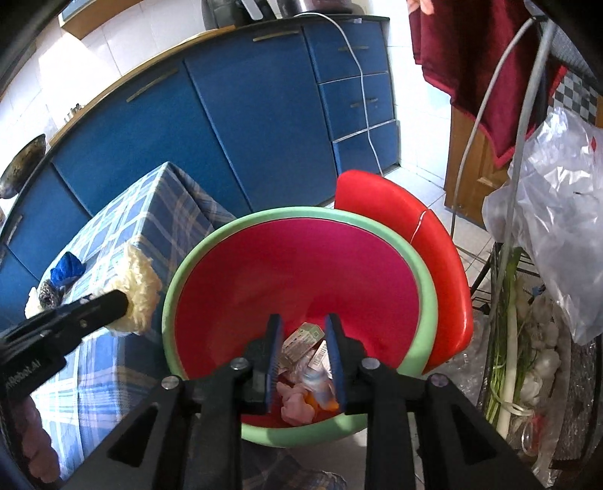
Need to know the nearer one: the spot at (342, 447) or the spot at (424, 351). The spot at (424, 351)
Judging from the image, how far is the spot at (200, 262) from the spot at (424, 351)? Approx. 0.231 metres
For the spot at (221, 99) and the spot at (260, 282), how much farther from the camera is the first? Approx. 0.196 metres
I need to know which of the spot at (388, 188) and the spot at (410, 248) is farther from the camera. The spot at (388, 188)
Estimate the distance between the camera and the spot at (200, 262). Approx. 0.241 metres
